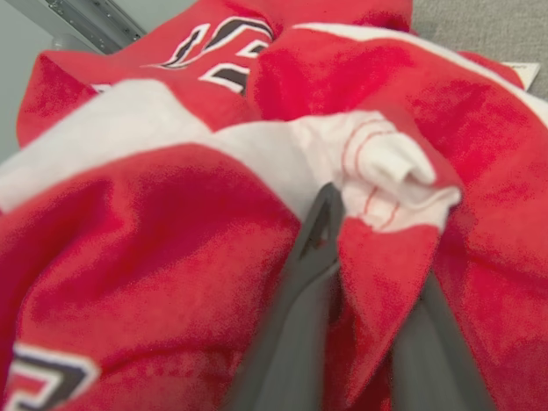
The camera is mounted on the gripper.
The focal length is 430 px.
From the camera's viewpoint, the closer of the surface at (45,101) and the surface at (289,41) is the surface at (289,41).
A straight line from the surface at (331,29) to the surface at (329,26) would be 0.2 centimetres long.
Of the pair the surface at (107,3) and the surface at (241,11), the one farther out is the surface at (107,3).
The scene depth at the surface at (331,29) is 13.0 centimetres.
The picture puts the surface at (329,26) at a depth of 13.1 centimetres.
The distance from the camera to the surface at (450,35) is 16.8 centimetres.
